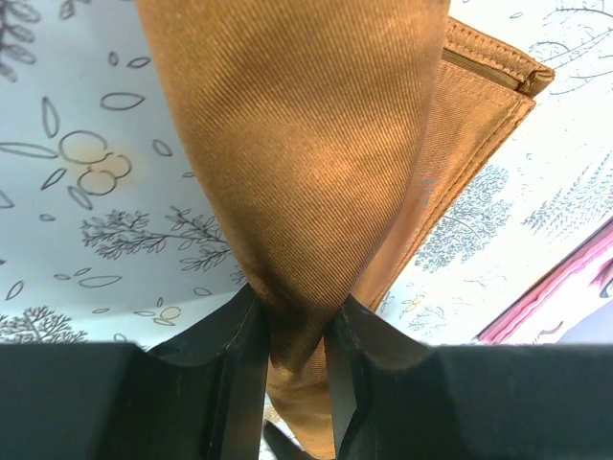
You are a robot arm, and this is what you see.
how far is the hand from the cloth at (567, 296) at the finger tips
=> 15.0 inches
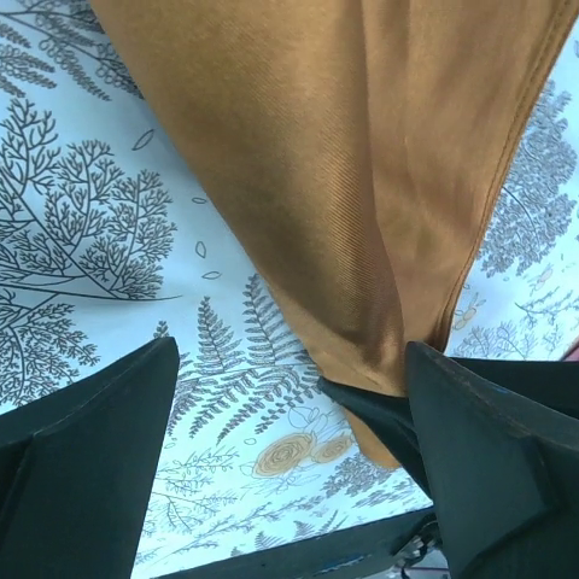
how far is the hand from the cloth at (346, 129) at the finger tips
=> 2.7 inches
